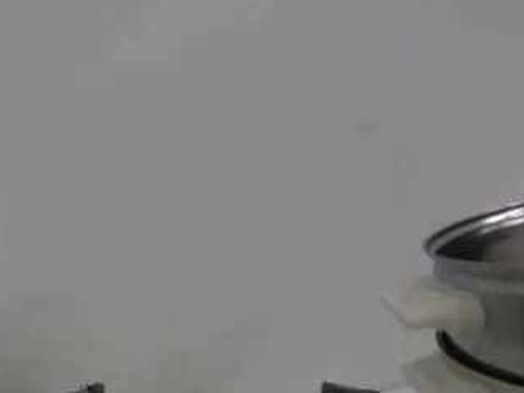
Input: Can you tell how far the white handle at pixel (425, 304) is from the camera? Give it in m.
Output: Approx. 0.341 m.
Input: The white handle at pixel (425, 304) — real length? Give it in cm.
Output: Approx. 6.5 cm.
